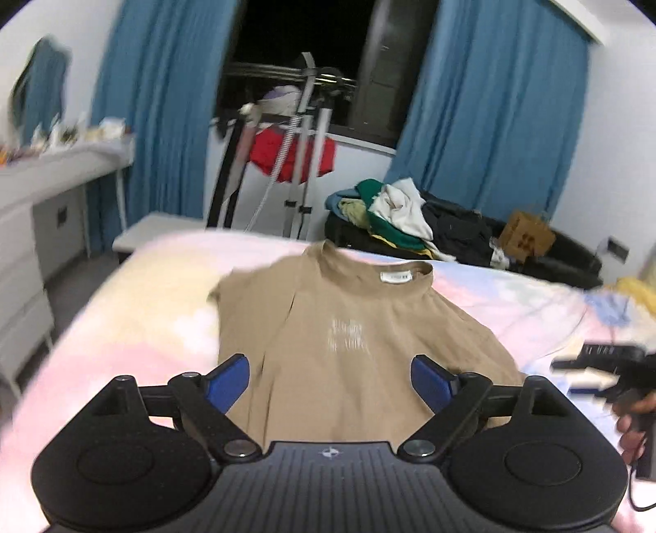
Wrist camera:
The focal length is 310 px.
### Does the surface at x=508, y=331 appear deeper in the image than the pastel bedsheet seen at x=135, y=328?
Yes.

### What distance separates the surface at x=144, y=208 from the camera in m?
1.51

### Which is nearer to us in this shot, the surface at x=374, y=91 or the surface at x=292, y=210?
surface at x=292, y=210

